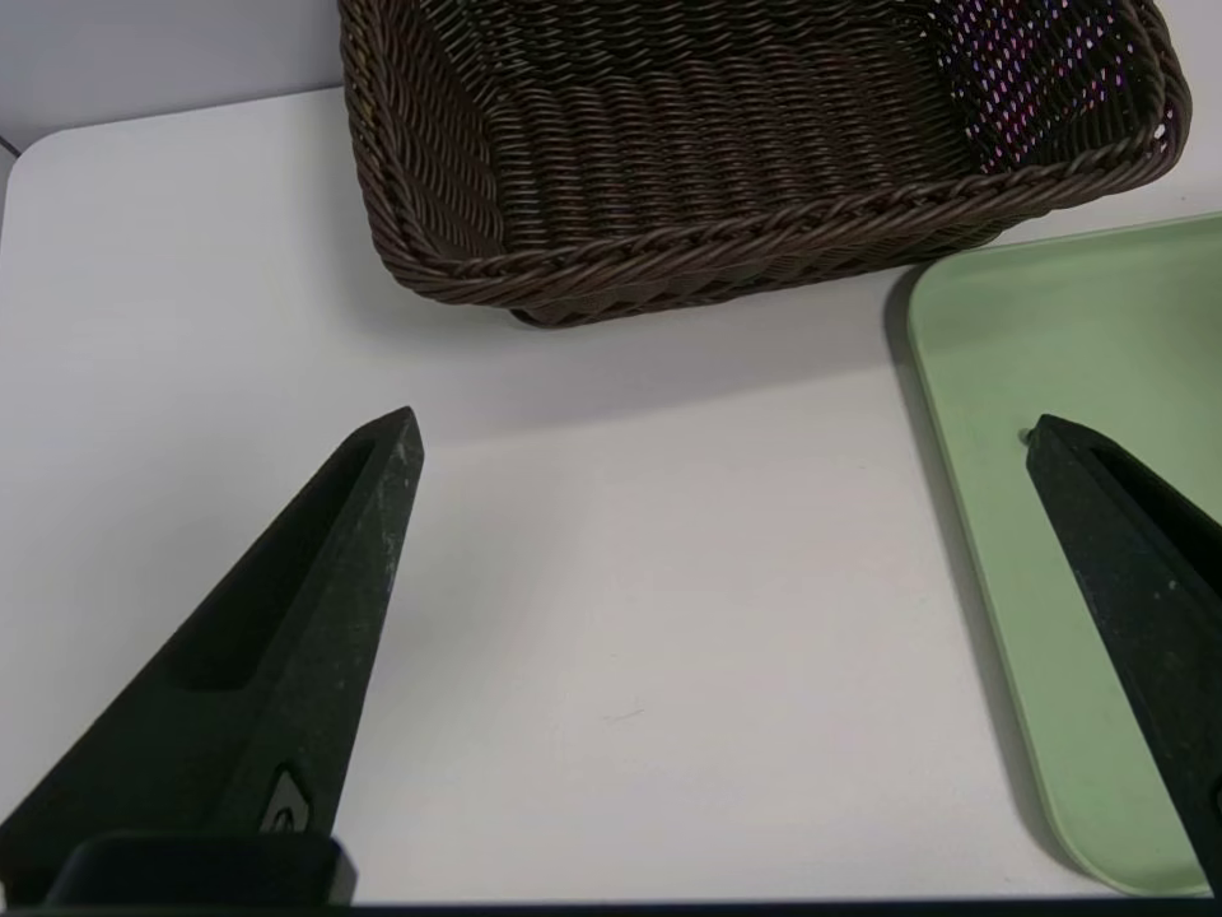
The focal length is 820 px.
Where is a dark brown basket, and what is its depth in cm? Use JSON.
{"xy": [633, 157], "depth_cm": 39.9}
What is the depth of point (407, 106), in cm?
31.9
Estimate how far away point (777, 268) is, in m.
0.355
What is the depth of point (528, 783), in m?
0.316
